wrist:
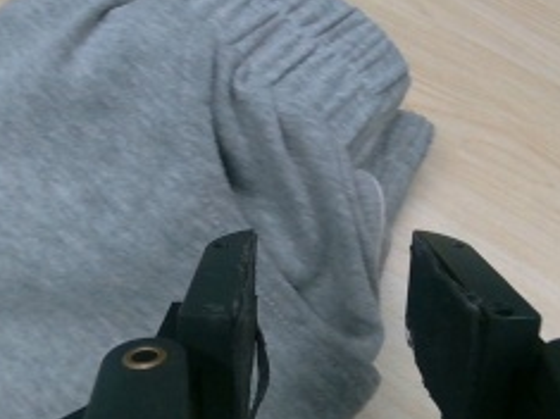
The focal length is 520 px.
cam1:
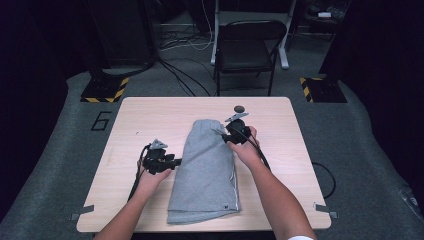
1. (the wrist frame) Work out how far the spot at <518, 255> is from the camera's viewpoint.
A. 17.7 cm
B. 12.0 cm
A
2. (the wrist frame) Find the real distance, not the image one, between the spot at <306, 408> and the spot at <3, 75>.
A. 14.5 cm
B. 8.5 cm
A
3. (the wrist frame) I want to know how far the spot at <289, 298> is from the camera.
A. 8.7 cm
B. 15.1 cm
B
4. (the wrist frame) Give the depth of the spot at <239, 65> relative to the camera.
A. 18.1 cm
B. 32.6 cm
A
